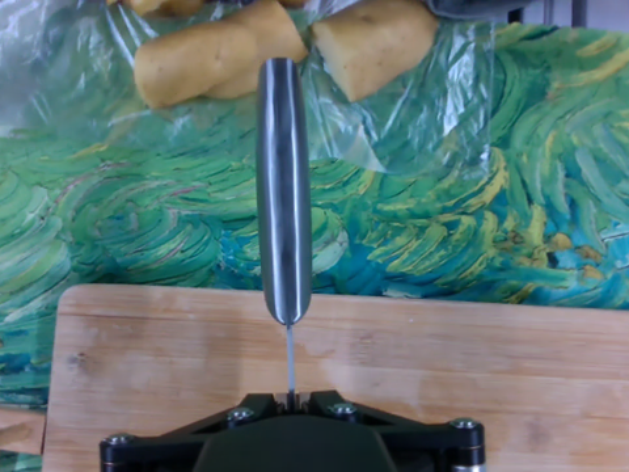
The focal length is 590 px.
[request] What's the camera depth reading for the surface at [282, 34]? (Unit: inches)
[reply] 14.6
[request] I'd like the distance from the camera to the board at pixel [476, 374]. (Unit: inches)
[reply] 13.3
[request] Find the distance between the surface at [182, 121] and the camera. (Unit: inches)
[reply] 14.8
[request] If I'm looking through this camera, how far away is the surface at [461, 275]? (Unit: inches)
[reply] 14.2
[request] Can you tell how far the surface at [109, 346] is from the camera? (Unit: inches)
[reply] 13.1
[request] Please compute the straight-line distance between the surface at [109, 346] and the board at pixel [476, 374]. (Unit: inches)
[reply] 7.8
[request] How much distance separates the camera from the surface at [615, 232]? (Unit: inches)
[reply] 14.8
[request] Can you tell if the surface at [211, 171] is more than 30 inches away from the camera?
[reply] nope
